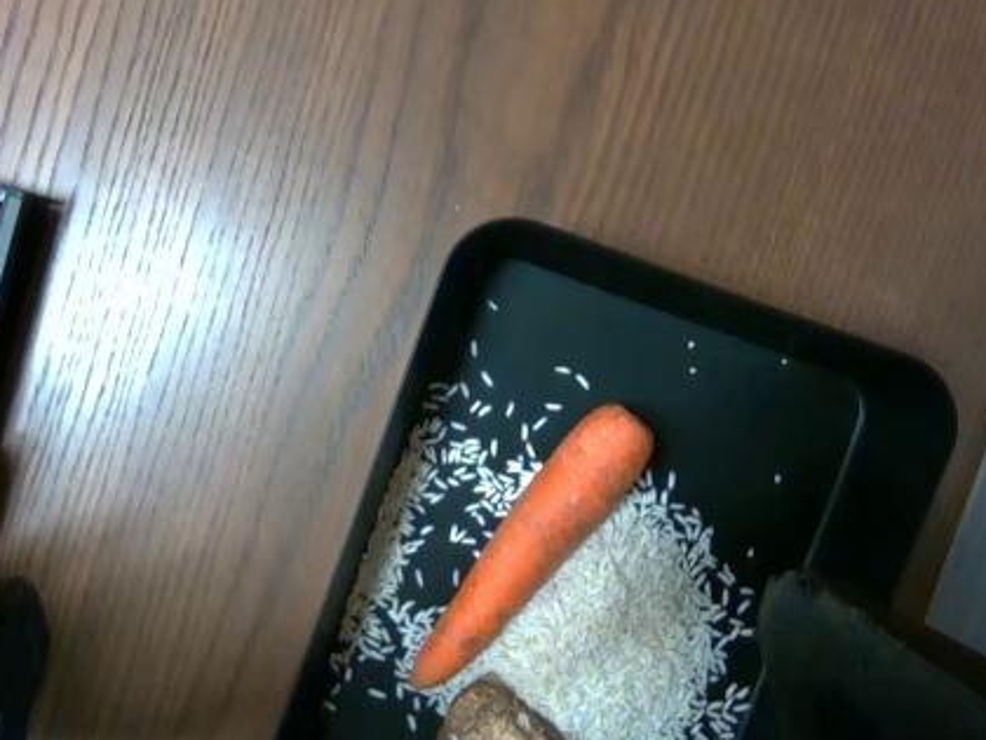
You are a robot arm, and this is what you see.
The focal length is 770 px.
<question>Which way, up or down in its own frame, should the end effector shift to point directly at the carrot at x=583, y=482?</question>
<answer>Down.</answer>
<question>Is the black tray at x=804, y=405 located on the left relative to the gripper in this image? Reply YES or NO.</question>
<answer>NO.</answer>
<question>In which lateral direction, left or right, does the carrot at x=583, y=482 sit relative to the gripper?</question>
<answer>Right.</answer>
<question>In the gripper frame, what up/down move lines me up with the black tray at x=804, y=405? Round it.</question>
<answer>Down: 8 centimetres.</answer>
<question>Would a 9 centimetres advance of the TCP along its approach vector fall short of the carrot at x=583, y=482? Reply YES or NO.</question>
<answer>YES.</answer>
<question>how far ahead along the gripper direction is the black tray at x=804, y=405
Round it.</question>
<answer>19 centimetres.</answer>
